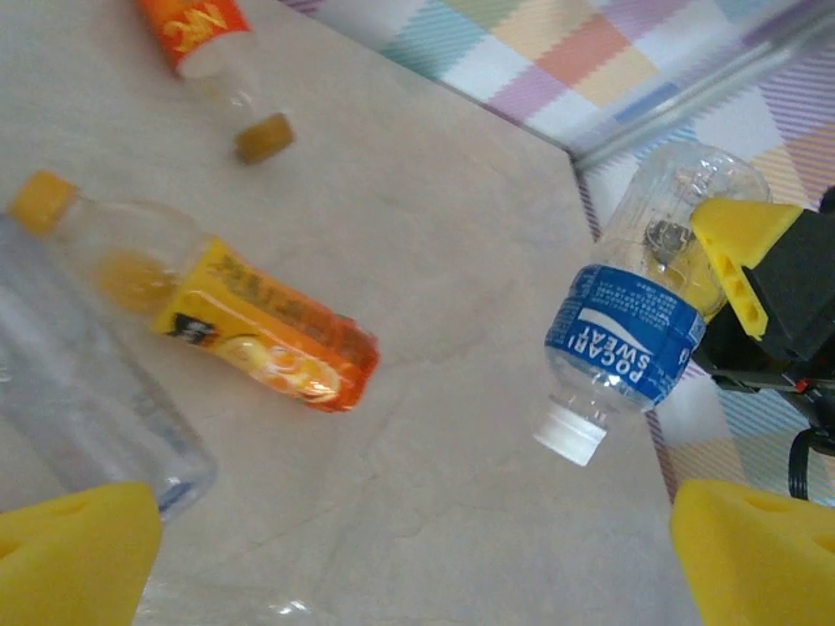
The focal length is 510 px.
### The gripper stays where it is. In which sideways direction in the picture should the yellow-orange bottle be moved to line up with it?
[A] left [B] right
B

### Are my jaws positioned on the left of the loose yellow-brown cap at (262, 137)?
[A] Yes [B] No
B

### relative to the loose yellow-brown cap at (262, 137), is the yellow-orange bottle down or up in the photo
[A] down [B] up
A

